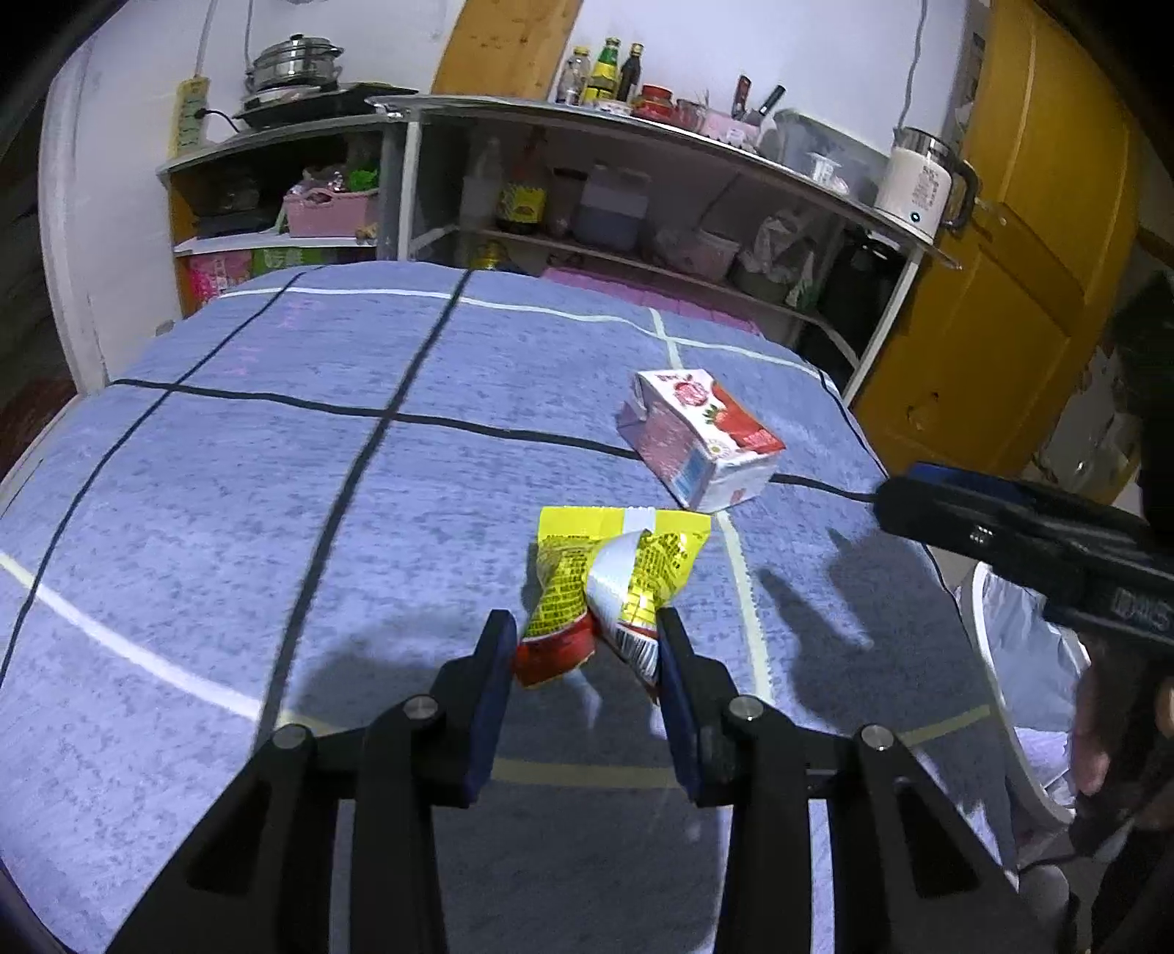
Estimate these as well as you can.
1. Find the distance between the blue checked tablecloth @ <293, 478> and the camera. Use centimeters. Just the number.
17
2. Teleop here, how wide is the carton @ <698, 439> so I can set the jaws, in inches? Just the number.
3
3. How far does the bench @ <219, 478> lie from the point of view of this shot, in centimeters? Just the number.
16
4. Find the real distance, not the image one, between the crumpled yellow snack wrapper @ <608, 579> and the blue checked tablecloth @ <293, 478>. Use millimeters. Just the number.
152
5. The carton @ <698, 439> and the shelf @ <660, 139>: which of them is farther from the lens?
shelf
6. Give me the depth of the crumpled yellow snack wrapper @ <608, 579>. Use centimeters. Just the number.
11
